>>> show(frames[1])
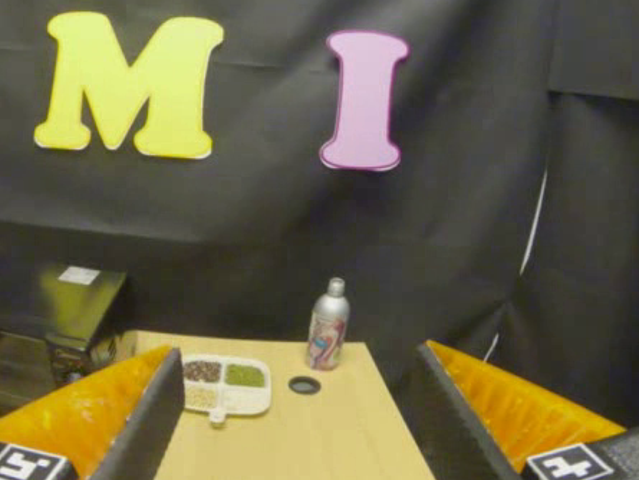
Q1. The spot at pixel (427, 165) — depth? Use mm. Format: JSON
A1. {"estimate_mm": 945}

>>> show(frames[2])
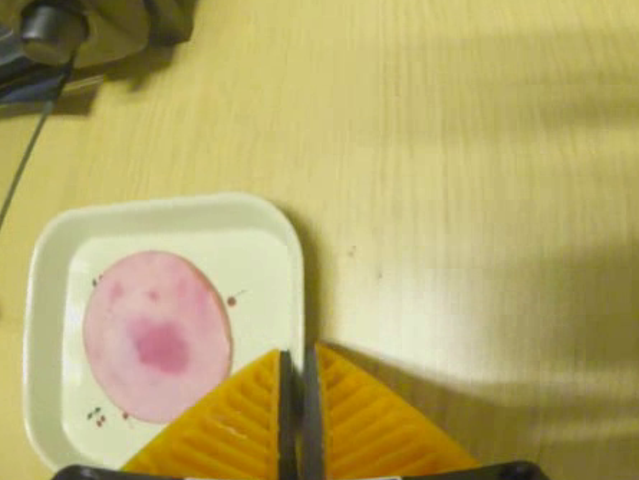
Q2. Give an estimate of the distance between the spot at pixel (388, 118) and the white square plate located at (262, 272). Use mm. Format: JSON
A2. {"estimate_mm": 82}

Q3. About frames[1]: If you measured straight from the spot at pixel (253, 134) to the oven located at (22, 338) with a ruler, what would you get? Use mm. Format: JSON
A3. {"estimate_mm": 596}

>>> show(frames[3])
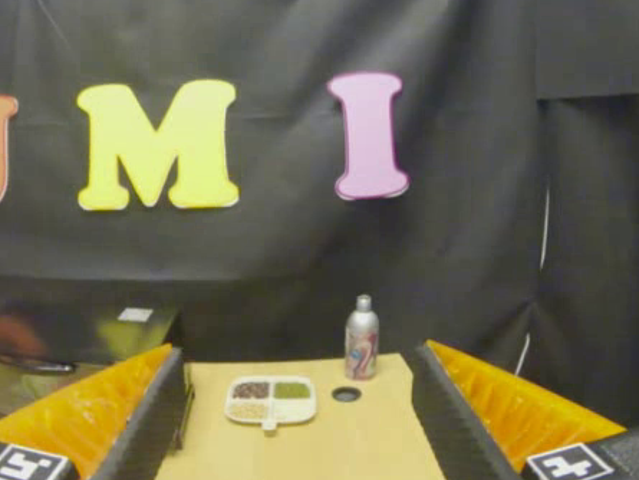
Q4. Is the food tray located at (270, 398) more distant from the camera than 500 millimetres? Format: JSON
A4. {"estimate": true}

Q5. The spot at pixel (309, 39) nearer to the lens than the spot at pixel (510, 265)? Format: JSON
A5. {"estimate": true}

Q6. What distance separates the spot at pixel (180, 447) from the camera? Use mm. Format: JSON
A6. {"estimate_mm": 649}

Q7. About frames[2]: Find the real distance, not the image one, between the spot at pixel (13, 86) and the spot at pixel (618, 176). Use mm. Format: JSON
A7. {"estimate_mm": 345}

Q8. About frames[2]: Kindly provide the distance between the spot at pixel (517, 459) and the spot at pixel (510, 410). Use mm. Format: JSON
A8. {"estimate_mm": 21}

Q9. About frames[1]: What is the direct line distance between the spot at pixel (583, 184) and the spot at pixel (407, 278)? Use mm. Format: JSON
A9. {"estimate_mm": 454}

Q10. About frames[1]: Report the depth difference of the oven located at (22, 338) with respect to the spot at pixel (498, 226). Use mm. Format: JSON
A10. {"estimate_mm": -561}

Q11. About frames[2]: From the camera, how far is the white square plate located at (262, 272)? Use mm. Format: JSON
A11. {"estimate_mm": 171}

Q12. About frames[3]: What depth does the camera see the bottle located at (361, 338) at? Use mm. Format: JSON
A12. {"estimate_mm": 861}

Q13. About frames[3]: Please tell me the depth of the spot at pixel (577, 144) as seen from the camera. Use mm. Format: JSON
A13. {"estimate_mm": 925}

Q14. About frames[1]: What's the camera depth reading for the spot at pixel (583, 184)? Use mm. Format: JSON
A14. {"estimate_mm": 862}

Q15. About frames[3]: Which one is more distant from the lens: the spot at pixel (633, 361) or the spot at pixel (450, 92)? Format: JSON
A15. {"estimate": "spot at pixel (450, 92)"}

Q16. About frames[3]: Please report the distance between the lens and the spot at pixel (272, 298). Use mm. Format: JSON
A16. {"estimate_mm": 1044}

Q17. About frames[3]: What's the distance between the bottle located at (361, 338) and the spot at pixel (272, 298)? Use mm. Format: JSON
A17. {"estimate_mm": 269}

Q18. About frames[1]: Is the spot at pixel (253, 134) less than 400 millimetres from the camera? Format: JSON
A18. {"estimate": false}

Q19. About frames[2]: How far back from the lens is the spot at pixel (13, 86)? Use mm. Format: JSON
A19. {"estimate_mm": 248}

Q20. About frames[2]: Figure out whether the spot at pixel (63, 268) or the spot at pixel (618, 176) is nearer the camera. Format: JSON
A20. {"estimate": "spot at pixel (618, 176)"}

